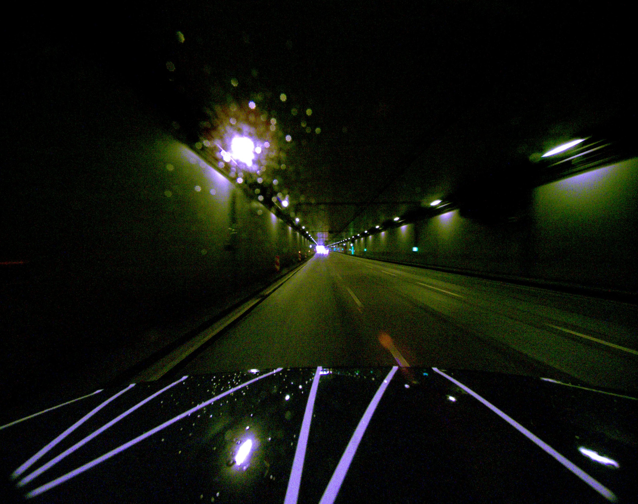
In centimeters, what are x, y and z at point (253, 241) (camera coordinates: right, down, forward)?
(-335, -64, 1127)

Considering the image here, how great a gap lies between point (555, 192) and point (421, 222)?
1196 cm

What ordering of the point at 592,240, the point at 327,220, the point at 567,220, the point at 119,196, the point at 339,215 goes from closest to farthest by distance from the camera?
the point at 119,196
the point at 592,240
the point at 567,220
the point at 339,215
the point at 327,220

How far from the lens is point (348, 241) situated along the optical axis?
76.4 m

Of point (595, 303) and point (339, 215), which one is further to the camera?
point (339, 215)

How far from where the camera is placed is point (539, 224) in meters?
9.39

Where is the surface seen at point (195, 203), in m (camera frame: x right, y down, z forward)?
(-3.40, -1.39, 6.09)

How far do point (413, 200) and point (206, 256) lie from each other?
13702 mm

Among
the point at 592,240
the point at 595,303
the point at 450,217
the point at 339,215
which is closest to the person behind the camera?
the point at 595,303

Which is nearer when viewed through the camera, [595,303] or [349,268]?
[595,303]

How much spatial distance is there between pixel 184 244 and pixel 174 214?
788 millimetres

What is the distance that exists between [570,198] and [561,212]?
22.1 inches

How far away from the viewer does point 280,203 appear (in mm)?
16115

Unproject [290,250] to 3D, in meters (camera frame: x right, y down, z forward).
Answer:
(-3.20, -0.46, 23.81)

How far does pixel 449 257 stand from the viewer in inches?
630

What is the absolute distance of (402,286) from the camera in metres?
9.95

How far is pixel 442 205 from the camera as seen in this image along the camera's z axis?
54.3 feet

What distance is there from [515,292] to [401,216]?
16.3 metres

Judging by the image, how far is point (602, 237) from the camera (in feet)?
23.7

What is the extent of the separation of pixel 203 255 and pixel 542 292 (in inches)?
447

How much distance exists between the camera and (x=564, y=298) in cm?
707

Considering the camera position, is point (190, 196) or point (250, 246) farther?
point (250, 246)

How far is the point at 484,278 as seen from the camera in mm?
10801
